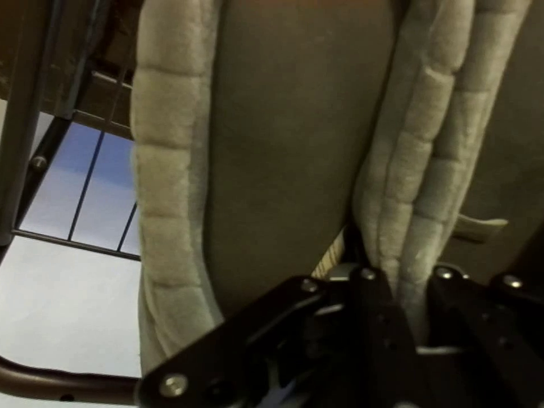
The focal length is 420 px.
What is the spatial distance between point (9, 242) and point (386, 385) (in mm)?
271

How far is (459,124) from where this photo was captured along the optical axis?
11.5 centimetres

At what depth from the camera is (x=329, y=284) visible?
125 millimetres

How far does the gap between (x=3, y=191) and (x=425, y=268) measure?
0.237 metres

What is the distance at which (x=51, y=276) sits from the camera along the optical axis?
25.97 inches

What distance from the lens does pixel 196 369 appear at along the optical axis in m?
0.090

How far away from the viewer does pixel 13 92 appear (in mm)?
221

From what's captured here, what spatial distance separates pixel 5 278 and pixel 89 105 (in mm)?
314

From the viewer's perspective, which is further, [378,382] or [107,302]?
[107,302]

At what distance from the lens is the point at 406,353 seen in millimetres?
84

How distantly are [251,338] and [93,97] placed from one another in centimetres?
45.7

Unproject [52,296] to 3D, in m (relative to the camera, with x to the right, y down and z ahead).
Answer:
(-0.320, 0.135, 0.639)

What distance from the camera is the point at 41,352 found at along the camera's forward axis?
57.5 cm

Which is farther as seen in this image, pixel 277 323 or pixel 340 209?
pixel 340 209

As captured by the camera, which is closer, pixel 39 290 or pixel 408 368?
pixel 408 368

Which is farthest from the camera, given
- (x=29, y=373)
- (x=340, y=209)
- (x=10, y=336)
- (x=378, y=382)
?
(x=10, y=336)

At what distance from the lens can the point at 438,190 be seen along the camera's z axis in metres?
0.120

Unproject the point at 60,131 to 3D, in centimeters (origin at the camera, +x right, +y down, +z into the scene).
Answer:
(-19.1, -6.6, 39.6)

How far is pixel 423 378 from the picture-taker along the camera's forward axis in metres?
0.075

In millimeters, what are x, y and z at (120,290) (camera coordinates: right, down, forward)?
(-244, 141, 698)

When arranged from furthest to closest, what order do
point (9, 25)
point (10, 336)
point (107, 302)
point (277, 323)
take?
point (107, 302)
point (10, 336)
point (9, 25)
point (277, 323)
